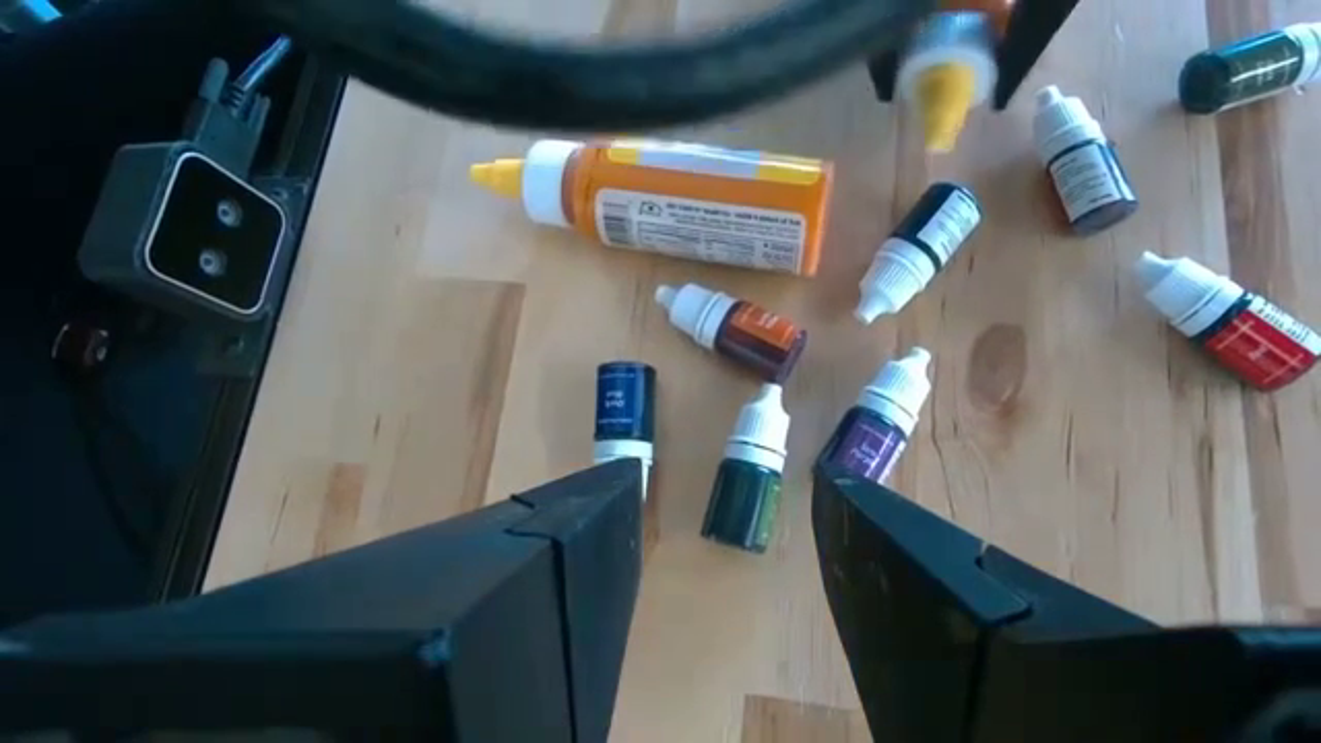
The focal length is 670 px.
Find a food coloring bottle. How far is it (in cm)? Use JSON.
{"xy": [1245, 331], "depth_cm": 17.8}
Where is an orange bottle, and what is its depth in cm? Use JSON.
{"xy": [694, 203], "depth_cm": 19.8}
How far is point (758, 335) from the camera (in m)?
0.199
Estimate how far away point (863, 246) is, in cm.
22.0
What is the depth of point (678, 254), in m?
0.213
